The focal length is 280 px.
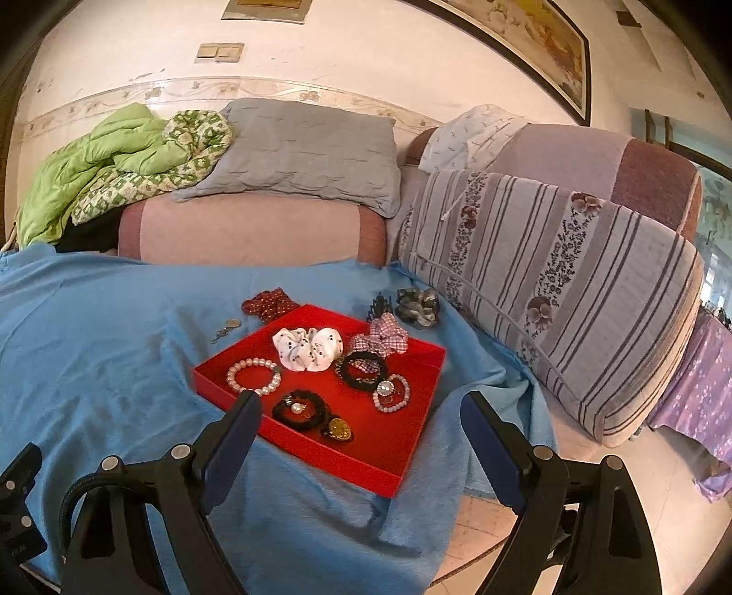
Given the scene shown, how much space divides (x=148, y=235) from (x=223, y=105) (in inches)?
20.87

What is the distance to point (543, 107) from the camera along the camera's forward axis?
100.8cm

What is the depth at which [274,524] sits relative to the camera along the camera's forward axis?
0.164 meters

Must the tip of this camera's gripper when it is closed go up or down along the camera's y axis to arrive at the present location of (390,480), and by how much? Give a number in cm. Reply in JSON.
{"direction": "down", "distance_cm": 9.5}

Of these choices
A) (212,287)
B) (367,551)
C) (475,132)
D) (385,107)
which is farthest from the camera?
(385,107)

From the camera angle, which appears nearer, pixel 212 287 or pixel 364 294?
pixel 212 287

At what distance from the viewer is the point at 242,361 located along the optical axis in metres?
0.329

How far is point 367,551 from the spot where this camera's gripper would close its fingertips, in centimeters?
13.5

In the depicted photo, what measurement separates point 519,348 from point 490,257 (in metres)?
0.191

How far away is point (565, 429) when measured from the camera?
0.312 meters

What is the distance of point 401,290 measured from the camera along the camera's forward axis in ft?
1.808

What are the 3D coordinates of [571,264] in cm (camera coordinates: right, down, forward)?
(33.2, -8.0, 34.5)

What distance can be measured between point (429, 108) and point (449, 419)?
1.185 meters

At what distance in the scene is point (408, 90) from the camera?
0.851m

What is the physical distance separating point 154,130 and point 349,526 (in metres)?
1.002

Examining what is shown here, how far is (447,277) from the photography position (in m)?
0.654

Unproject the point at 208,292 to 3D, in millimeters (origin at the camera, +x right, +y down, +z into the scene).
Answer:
(-300, -44, 494)

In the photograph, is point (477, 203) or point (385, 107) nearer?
point (477, 203)

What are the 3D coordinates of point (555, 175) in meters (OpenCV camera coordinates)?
(0.398, -0.285, 0.418)

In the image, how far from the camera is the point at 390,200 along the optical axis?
820mm

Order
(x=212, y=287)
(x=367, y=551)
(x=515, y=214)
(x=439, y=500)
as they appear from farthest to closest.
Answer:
(x=212, y=287)
(x=515, y=214)
(x=439, y=500)
(x=367, y=551)

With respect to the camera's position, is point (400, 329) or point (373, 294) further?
point (373, 294)

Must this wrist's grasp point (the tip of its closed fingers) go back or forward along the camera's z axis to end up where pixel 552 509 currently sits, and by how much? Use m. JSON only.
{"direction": "back", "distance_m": 0.086}

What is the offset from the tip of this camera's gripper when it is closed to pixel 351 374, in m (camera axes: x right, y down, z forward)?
(-0.014, 0.040, 0.228)

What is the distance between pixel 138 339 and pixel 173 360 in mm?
91

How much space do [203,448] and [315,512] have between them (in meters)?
0.166

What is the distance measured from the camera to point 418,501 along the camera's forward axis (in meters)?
0.197
